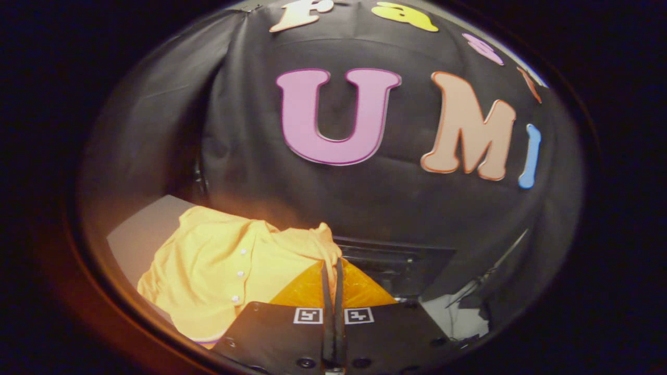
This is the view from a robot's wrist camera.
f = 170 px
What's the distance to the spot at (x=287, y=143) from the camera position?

Roughly 40.2cm

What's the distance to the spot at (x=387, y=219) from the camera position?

Roughly 45.8cm

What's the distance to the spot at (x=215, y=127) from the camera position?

Roughly 39.3cm

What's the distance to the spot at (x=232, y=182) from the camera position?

Roughly 48.1cm

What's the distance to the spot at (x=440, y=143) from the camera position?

Roughly 34.0cm

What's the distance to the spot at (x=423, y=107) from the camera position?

Roughly 31.3cm

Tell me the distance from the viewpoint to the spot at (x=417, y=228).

Roughly 45.7cm

